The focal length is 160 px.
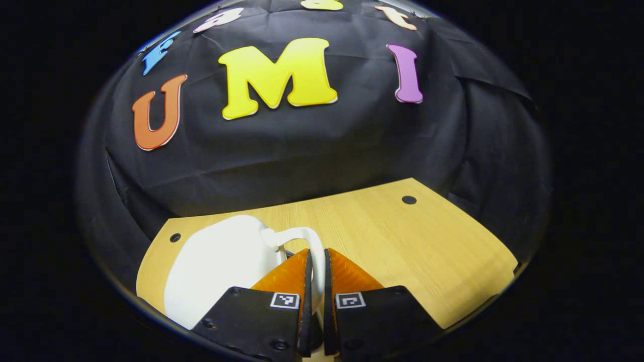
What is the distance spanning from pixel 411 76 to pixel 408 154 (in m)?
0.37

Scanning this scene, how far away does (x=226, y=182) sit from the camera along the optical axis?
0.45 meters

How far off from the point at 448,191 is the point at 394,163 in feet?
1.66

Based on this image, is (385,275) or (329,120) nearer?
(385,275)

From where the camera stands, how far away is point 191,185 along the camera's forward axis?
42.1 cm

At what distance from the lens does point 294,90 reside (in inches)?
14.92

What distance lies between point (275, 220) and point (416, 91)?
0.73 metres

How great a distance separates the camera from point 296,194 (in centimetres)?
53.7

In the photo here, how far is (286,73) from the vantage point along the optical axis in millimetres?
348

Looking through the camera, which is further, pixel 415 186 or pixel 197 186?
pixel 415 186

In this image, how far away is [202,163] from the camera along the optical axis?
0.40m

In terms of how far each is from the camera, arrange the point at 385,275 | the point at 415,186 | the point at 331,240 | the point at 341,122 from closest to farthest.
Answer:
the point at 385,275 → the point at 331,240 → the point at 341,122 → the point at 415,186

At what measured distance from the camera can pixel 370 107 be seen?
1.463ft

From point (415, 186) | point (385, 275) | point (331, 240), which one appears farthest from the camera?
point (415, 186)

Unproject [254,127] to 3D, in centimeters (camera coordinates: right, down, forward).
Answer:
(-19.0, -18.0, 40.4)

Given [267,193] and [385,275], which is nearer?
[385,275]

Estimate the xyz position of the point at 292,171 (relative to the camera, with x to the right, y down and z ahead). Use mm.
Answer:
(-92, -39, 493)

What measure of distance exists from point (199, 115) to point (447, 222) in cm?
82.1

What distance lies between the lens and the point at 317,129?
449mm

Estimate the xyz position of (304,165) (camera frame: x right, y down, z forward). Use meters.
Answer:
(-0.052, -0.061, 0.493)

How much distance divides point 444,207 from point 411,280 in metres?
0.32

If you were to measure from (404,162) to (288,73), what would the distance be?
0.55 metres

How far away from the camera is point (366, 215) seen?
44.1 cm
